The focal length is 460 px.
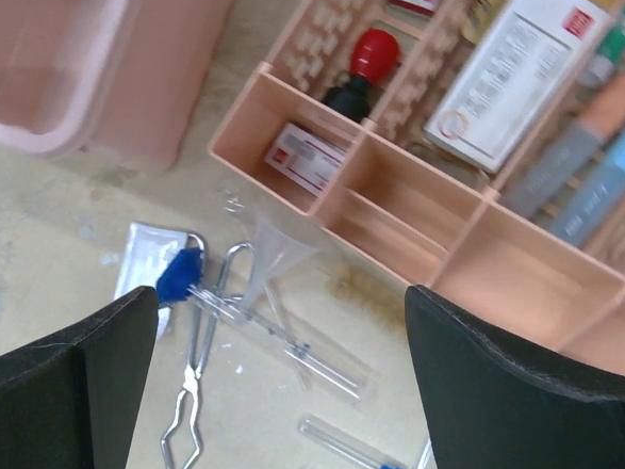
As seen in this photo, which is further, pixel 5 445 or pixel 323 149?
pixel 323 149

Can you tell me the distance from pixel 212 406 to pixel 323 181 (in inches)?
7.91

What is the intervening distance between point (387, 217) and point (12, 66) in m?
0.37

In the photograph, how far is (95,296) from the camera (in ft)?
1.32

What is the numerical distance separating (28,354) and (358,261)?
285 mm

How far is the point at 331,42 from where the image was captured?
35.7 cm

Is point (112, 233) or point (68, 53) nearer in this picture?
point (112, 233)

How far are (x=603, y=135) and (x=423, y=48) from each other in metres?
0.14

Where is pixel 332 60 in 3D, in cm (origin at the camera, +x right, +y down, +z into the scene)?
(1.5, -13.9, 37.5)

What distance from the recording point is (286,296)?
1.201 ft

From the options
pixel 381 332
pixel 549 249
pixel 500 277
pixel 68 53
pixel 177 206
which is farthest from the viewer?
pixel 68 53

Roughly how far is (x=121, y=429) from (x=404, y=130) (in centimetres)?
29.7

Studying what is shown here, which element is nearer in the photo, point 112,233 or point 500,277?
point 500,277

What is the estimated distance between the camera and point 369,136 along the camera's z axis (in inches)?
11.09

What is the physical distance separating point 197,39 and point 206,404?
0.961 ft

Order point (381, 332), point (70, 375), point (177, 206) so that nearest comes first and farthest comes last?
point (70, 375) → point (381, 332) → point (177, 206)

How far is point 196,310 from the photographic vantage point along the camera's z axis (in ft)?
1.25

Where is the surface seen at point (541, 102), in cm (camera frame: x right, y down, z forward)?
(14.4, -8.3, 30.1)

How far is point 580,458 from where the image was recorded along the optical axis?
63mm

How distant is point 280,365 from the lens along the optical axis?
1.180ft

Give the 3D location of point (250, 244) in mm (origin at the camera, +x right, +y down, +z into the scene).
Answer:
(-51, 8, 376)

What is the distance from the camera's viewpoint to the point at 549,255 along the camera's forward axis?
0.28 meters

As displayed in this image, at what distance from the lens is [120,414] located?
0.11 metres
